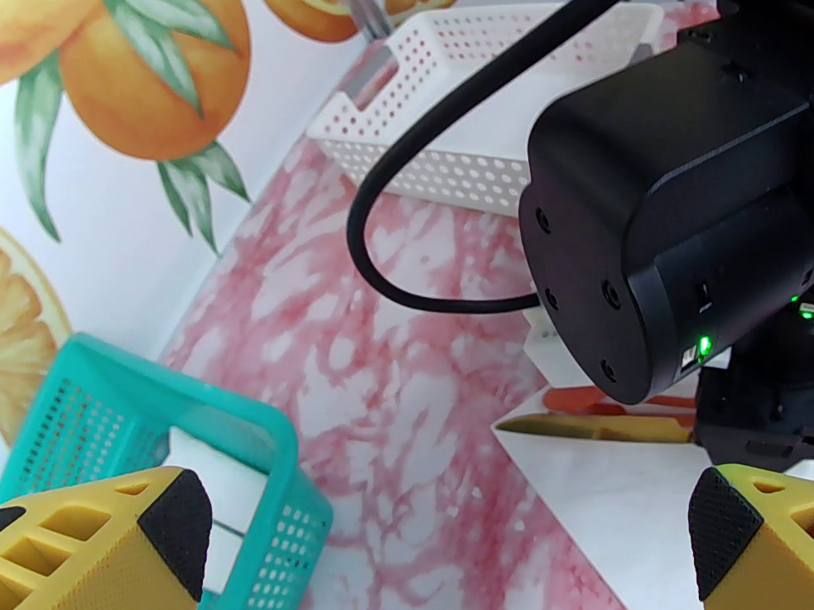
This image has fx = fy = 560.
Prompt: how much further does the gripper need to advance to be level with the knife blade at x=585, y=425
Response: Roughly 164 millimeters.

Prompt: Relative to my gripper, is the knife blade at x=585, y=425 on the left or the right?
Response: Easy: right.

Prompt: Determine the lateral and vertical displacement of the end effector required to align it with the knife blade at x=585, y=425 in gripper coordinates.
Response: You'd move 96 millimeters right and 165 millimeters down.

